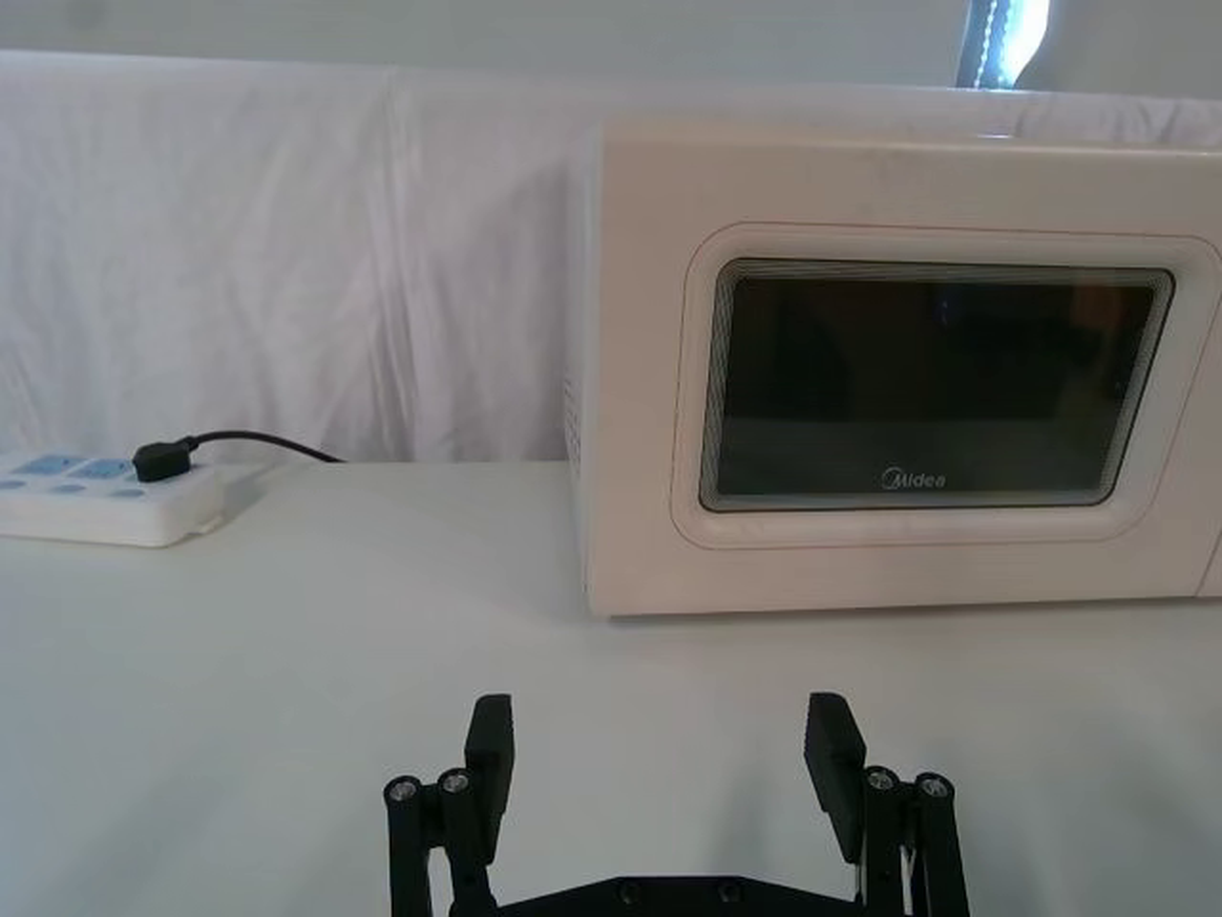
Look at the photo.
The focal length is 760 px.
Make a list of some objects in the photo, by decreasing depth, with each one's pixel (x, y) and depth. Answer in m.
white cloth: [352, 262]; 0.631 m
black power plug: [157, 461]; 0.510 m
white power strip: [46, 495]; 0.484 m
white microwave oven: [808, 369]; 0.361 m

